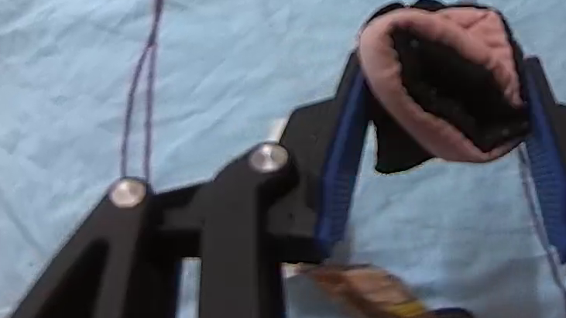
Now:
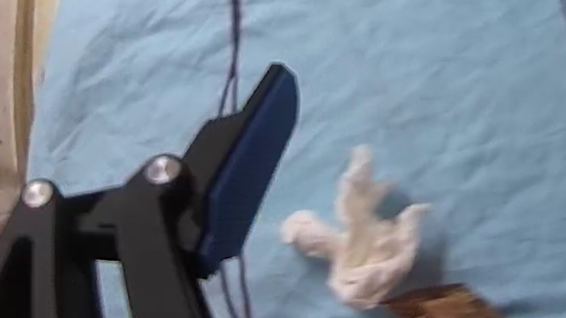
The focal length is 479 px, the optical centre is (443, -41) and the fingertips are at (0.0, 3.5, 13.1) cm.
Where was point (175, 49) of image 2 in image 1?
[95, 9]
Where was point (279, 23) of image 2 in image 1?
[202, 0]
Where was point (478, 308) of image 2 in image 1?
[393, 282]
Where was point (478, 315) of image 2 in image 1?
[395, 288]
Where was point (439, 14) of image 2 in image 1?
[355, 12]
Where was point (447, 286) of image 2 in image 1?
[357, 265]
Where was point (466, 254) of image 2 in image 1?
[372, 237]
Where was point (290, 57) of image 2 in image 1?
[211, 33]
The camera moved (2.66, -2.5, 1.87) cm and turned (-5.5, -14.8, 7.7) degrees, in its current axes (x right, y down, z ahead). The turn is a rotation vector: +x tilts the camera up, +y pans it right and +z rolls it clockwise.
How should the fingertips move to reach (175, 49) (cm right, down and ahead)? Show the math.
Match in image 1: (95, 9)
Lens distortion: too large to triangulate
Depth ≈ 24.7 cm
Right of the camera ≈ -15.8 cm
Down from the camera ≈ 5.3 cm
Offset = (right, down, depth) − fingertips = (-15.8, 5.3, 24.7) − (0.0, 3.5, 13.1) = (-15.8, 1.8, 11.6) cm
Would the fingertips close on that exact spot? no
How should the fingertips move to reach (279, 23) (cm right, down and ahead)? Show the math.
Match in image 1: (202, 0)
Lens distortion: too large to triangulate
Depth ≈ 26.3 cm
Right of the camera ≈ -9.5 cm
Down from the camera ≈ 3.7 cm
Offset = (right, down, depth) − fingertips = (-9.5, 3.7, 26.3) − (0.0, 3.5, 13.1) = (-9.5, 0.2, 13.2) cm
Would the fingertips close on that exact spot? no
